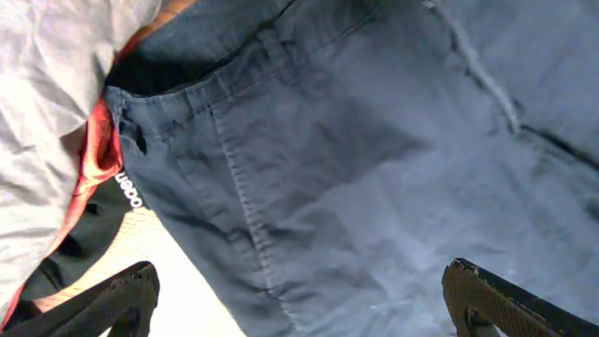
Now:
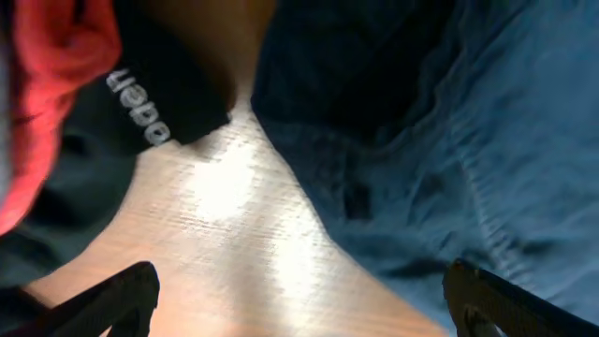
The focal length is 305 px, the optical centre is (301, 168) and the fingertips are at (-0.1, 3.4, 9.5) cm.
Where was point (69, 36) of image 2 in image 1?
[102, 161]
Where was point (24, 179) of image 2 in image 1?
[66, 226]
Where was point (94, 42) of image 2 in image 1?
[111, 163]
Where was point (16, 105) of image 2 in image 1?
[75, 189]
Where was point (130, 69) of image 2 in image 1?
[125, 173]
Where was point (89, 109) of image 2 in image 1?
[102, 190]
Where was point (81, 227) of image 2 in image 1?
[84, 260]
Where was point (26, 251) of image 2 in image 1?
[49, 273]
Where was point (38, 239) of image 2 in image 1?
[57, 266]
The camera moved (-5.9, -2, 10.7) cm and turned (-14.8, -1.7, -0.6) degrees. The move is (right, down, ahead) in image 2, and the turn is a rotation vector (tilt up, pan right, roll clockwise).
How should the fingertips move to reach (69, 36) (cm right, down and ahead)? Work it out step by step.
In image 1: (102, 161)
Lens distortion: small
Without the rotation = (102, 161) rotated by (14.8, 1.7, 0.6) degrees = (107, 79)
Parallax in y = 79 − 36 = 43 px
Pixels from centre = 79 − 168 = -89 px
Depth = (focal length × move down − pixels from centre × move ahead) / parallax = (305 × (-2) − (-89) × 10.7) / 43 = (-610 − (-952.3)) / 43 = 342.3 / 43 = 8.0 cm
Right of the camera = (x − centre x) × depth / focal length = (69 − 301) × 8.0 / 305 = -6.1 cm
Down from the camera = (y − centre y) × depth / focal length = (36 − 168) × 8.0 / 305 = -3.5 cm
Offset = (right, down, depth) − fingertips = (-6.1, -3.5, 8.0) − (-0.1, 3.4, 9.5) = (-6.0, -6.9, -1.5) cm
Between the fingers? no
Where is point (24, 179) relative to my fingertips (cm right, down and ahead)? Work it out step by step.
In image 1: (66, 226)
Lens distortion: small
Without the rotation = (66, 226) rotated by (14.8, 1.7, 0.6) degrees = (83, 144)
Parallax in x = 83 − 24 = 59 px
Pixels from centre = 83 − 301 = -218 px
Depth = (focal length × move right − pixels from centre × move ahead) / parallax = (305 × (-5.9) − (-218) × 10.7) / 59 = (-1799.5 − (-2332.6)) / 59 = 533.1 / 59 = 9.0 cm
Right of the camera = (x − centre x) × depth / focal length = (24 − 301) × 9.0 / 305 = -8.2 cm
Down from the camera = (y − centre y) × depth / focal length = (179 − 168) × 9.0 / 305 = 0.3 cm
Offset = (right, down, depth) − fingertips = (-8.2, 0.3, 9.0) − (-0.1, 3.4, 9.5) = (-8.1, -3.1, -0.5) cm
Between the fingers? no
